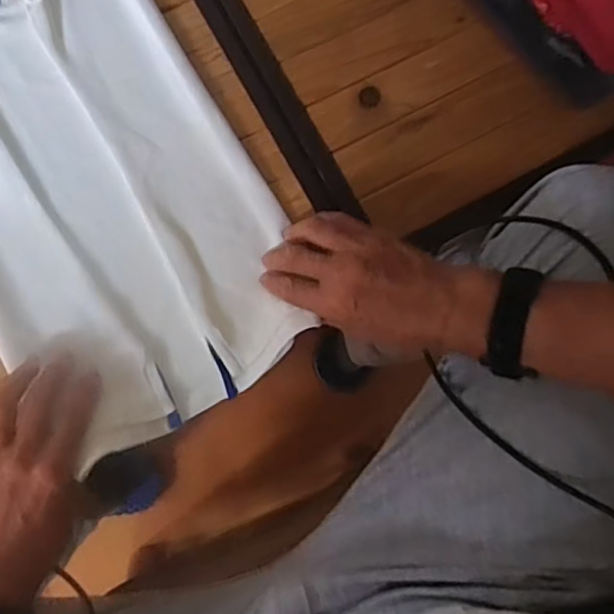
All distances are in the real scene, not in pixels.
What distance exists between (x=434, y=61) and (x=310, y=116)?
126mm

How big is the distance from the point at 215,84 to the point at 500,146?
0.864 feet

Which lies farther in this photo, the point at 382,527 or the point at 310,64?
the point at 310,64

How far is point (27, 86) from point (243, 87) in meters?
0.197

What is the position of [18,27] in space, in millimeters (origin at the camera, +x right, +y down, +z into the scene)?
(-266, -259, 498)

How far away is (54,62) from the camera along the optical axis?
1.642ft

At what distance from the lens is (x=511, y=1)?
527 mm

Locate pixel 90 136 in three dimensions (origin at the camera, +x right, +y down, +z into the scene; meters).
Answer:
(-0.194, -0.153, 0.499)

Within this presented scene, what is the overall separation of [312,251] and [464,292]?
113 mm

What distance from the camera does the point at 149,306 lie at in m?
0.494

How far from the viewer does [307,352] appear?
86.5 centimetres

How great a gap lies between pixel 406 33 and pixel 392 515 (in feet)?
1.387

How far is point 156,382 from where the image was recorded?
1.590ft

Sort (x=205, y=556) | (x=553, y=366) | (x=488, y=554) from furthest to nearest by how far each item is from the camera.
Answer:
(x=205, y=556), (x=488, y=554), (x=553, y=366)

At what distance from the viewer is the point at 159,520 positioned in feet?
2.697

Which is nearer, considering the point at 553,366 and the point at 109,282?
the point at 553,366

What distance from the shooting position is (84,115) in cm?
50.0

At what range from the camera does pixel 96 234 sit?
0.494 m

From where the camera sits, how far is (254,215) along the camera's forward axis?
51.6 cm

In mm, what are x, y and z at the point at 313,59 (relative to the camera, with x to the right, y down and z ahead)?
(5, -231, 542)

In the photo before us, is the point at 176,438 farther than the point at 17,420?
Yes

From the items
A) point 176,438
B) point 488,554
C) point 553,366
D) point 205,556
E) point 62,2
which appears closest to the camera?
point 553,366

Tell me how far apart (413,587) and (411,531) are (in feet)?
0.169
